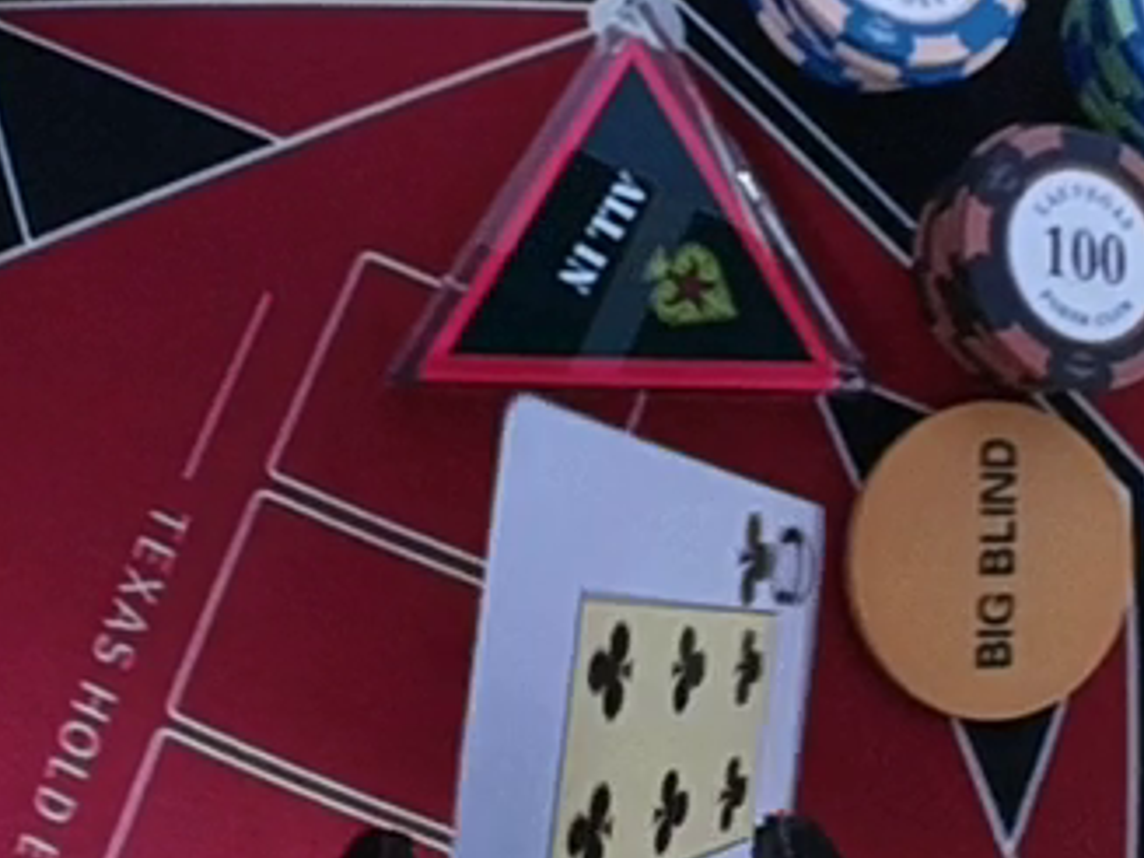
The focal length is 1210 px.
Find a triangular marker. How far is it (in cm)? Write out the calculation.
Pixel: (627, 260)
Edge pixels: (632, 387), (642, 41)
Span in pixels = √((642 − 632)² + (387 − 41)²) = 346 px
True span ≈ 5.3 cm
Distance = focal length × true span / span in pixels = 1210 × 5.3 / 346 = 18.5 cm
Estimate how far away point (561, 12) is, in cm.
18.7
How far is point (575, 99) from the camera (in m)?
0.18
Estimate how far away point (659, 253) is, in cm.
17.5
